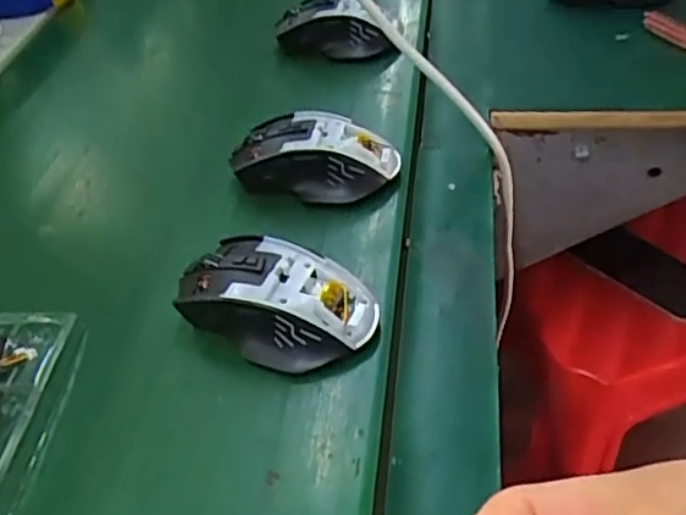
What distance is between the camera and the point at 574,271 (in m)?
0.808

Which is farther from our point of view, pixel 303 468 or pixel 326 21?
pixel 326 21

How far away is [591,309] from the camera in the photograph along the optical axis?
79.8cm

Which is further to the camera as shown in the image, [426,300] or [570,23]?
[570,23]

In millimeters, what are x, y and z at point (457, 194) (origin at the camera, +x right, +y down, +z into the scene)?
(75, -41, 462)

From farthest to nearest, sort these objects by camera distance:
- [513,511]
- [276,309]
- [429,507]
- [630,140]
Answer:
[630,140] > [276,309] > [429,507] > [513,511]

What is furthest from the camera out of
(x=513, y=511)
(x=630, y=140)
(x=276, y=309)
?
(x=630, y=140)

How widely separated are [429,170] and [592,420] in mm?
406

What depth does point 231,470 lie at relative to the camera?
1.100 ft

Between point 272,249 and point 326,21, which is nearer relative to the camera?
point 272,249

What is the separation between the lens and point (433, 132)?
1.646 feet

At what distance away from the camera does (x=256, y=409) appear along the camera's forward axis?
1.170 ft

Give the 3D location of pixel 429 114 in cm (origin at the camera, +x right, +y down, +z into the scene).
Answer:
(6.3, -10.5, 51.1)

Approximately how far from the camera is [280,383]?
36.7 cm

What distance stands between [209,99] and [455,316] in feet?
4.642

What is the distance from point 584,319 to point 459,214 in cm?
42.2

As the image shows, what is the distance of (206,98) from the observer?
1679 mm

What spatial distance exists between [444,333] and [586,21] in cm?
37.1

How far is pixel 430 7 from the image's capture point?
64.9 centimetres

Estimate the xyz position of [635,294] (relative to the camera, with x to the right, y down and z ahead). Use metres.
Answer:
(0.328, 0.042, 0.786)

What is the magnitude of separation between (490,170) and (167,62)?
1.338m

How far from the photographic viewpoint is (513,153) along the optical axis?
1.832 ft

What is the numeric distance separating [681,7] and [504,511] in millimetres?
621
